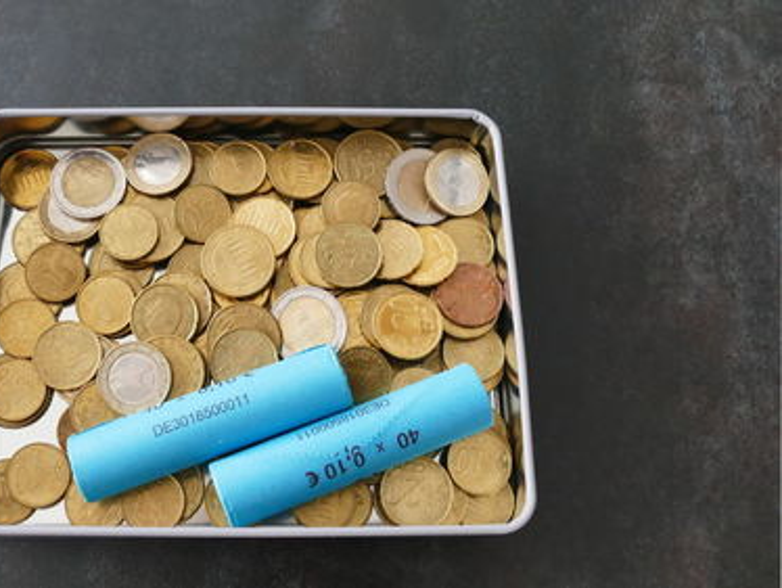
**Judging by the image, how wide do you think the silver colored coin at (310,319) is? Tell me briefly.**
Something like 0.024 m.

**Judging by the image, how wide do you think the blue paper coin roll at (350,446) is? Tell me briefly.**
Something like 0.020 m.

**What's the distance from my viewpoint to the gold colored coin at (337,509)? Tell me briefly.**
Looks like 0.351 m.

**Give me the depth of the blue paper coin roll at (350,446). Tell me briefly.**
Looks like 0.336 m.

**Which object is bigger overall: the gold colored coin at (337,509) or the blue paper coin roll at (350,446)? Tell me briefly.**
Looks like the blue paper coin roll.

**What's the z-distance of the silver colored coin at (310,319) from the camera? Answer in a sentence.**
The depth is 0.366 m.

